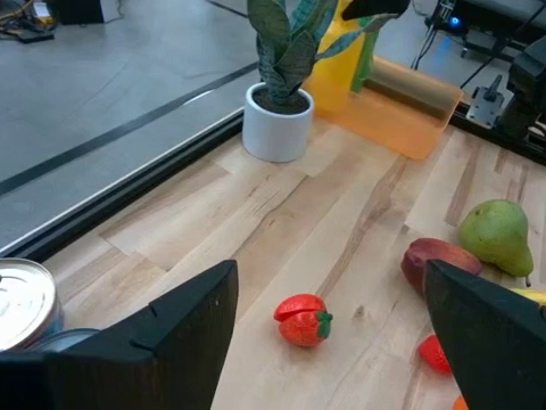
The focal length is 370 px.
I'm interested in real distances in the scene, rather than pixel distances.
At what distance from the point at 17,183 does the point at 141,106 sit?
2.510 feet

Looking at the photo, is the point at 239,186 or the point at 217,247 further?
the point at 239,186

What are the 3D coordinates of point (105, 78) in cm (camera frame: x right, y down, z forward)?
(-99.3, -75.4, 226.1)

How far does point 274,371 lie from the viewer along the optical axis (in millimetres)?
314

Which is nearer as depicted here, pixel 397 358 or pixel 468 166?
pixel 397 358

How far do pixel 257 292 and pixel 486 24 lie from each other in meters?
0.921

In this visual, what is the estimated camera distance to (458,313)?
0.273 feet

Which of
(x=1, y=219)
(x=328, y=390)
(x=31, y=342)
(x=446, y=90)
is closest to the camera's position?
(x=31, y=342)

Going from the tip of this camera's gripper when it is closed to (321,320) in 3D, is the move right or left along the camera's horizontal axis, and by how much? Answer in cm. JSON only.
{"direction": "right", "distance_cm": 2.3}

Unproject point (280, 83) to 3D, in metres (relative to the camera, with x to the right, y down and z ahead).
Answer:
(0.010, -0.153, 0.468)

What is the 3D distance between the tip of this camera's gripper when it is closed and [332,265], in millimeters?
303

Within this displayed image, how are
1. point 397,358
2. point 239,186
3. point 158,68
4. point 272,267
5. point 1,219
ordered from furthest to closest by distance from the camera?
point 158,68 → point 1,219 → point 239,186 → point 272,267 → point 397,358

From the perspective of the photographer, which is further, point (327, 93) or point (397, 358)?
point (327, 93)

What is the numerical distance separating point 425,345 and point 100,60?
2.612 m

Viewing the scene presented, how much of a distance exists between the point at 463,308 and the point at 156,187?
41.7 centimetres

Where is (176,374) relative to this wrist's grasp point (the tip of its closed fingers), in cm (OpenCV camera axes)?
(-3.6, 1.0, -4.1)

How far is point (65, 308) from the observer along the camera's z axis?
0.334m

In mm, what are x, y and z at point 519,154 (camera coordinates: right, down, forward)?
(451, -93, 639)

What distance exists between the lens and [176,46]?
8.877ft

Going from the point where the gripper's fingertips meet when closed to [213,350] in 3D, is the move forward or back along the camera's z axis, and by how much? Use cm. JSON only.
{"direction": "back", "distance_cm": 2.3}

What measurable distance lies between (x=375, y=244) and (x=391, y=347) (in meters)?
0.129

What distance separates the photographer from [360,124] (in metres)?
0.594

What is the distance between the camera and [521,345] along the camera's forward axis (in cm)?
6.2

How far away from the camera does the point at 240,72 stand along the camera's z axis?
256.7cm

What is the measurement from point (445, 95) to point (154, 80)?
2032mm

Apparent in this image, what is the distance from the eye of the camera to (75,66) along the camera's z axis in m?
2.307

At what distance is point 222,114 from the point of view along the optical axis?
2154 mm
